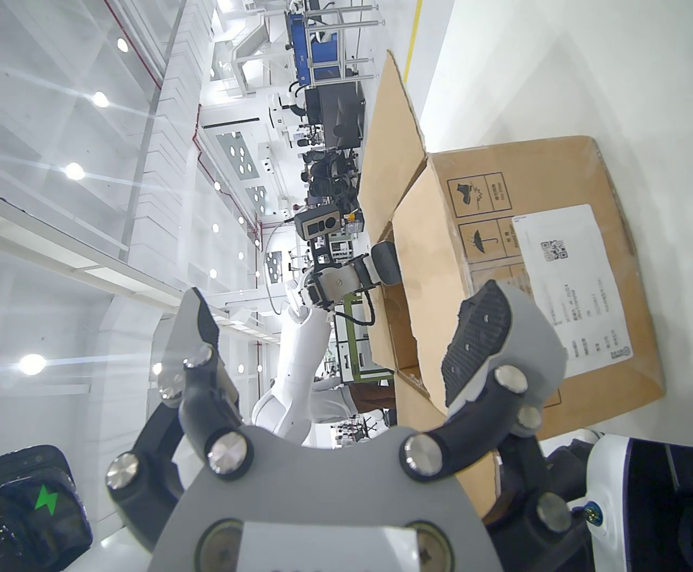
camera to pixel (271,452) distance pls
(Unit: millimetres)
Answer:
Somewhere near 58 millimetres.
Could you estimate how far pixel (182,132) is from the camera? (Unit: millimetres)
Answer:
5404 millimetres.
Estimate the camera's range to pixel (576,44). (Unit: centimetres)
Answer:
Estimated at 20.1 centimetres.
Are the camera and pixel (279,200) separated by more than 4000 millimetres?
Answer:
yes
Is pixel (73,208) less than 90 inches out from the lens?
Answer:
no
